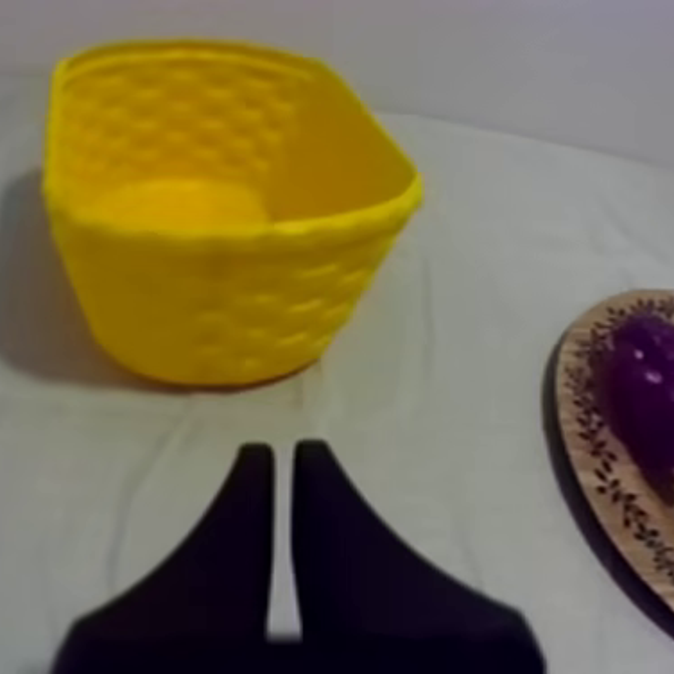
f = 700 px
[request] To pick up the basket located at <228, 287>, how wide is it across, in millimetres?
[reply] ~177 mm.
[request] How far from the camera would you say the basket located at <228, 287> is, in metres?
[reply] ~0.315 m.
